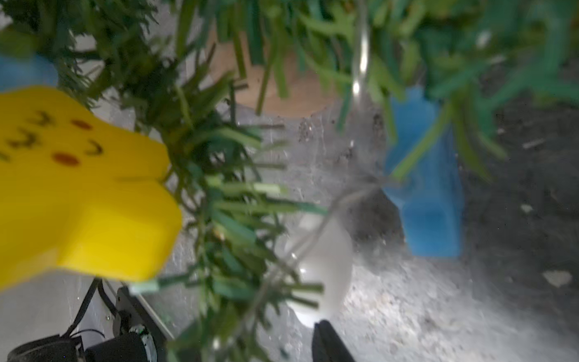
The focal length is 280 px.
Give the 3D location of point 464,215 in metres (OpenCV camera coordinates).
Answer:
(0.084, 0.015, 0.143)

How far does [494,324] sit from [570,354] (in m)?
0.023

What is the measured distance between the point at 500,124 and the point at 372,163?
0.060 m

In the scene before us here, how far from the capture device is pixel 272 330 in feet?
0.700

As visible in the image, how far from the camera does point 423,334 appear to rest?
154mm

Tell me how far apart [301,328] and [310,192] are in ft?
0.296

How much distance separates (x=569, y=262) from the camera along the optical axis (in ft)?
0.402

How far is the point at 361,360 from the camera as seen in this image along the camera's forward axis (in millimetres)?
174

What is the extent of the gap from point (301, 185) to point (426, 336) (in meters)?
0.107

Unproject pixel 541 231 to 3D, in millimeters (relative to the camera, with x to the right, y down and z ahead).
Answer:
(105, 20, 127)

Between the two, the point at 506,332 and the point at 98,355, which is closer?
the point at 506,332

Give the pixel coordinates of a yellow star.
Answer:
[13,190]

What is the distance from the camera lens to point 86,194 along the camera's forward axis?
0.051 metres

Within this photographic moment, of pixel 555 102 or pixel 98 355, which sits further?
pixel 98 355

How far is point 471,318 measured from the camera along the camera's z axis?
14.1cm

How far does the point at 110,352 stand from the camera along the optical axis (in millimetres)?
293

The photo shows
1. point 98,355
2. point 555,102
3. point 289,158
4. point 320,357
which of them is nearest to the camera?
point 320,357

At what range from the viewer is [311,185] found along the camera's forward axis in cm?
19.5
